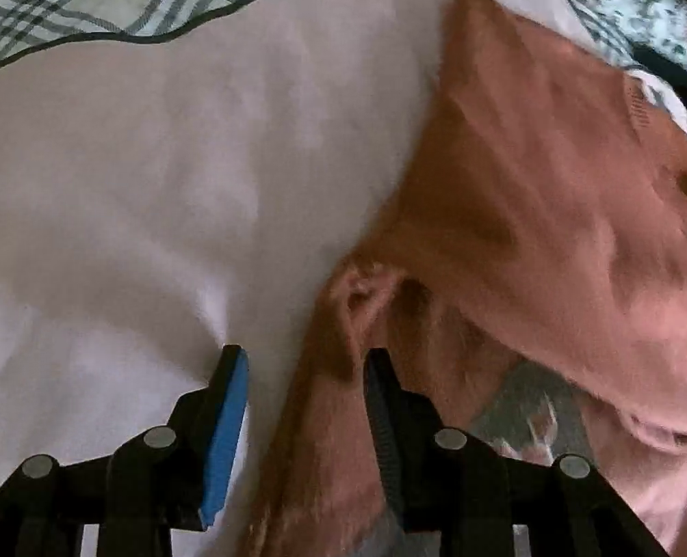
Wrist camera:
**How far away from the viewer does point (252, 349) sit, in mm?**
141 millimetres

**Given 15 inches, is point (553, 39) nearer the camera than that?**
yep

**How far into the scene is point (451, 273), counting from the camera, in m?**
0.144 metres

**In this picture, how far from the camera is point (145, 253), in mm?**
136 millimetres

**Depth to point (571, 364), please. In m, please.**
0.147 metres

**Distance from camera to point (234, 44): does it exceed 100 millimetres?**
yep

